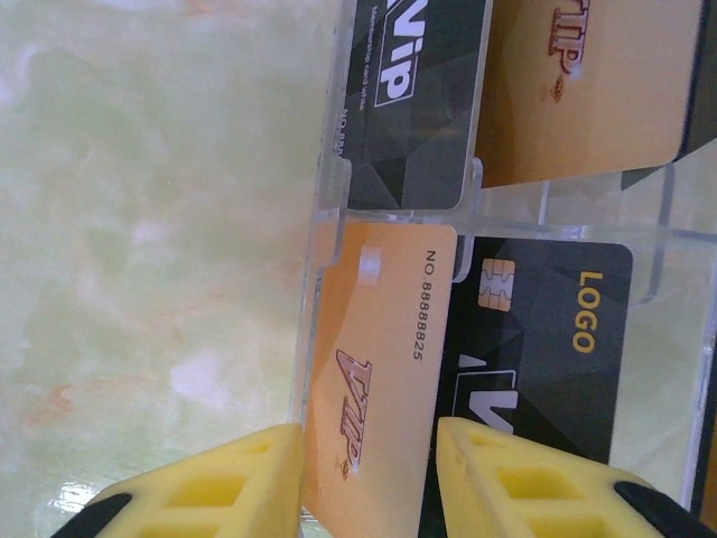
The black VIP card at 417,101, as compared with the black LOGO card at 538,336, is found further to the left in the image.
direction to move the gold VIP credit card at 387,336 to reach the black LOGO card at 538,336, left or right: right
Looking at the image, the black VIP card at 417,101 is positioned relative to the black LOGO card at 538,336 in this vertical direction: up.
